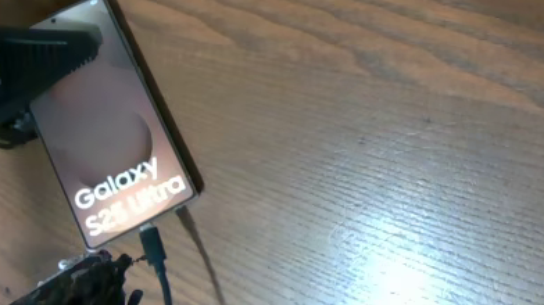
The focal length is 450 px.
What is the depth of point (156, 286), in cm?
32.3
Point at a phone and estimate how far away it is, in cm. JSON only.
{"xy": [117, 155], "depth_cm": 30.7}
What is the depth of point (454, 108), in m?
0.23
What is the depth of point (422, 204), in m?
0.24
